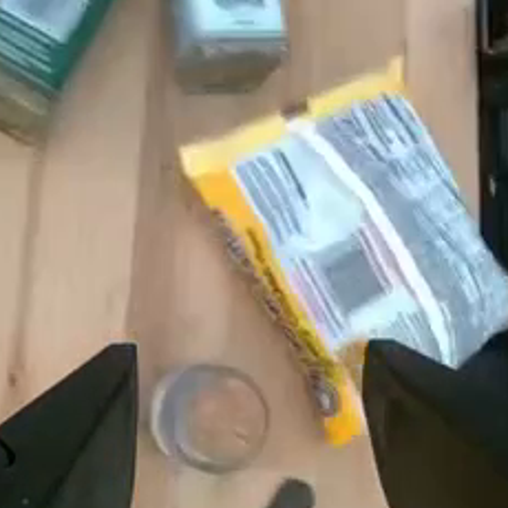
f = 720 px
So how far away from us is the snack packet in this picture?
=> Around 303mm.
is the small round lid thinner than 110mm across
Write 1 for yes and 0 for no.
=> 1
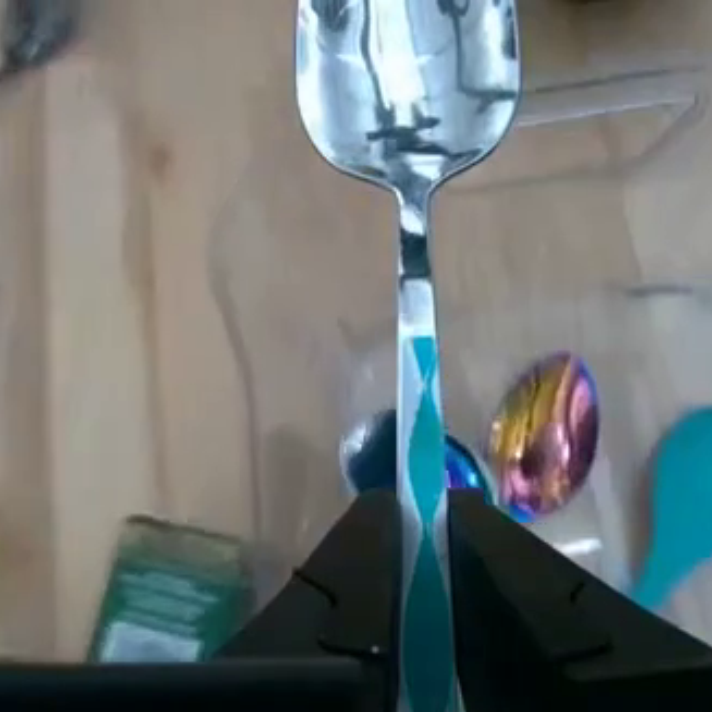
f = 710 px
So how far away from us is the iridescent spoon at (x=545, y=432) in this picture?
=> Around 229mm.
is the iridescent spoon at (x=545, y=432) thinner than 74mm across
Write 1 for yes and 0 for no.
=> 1
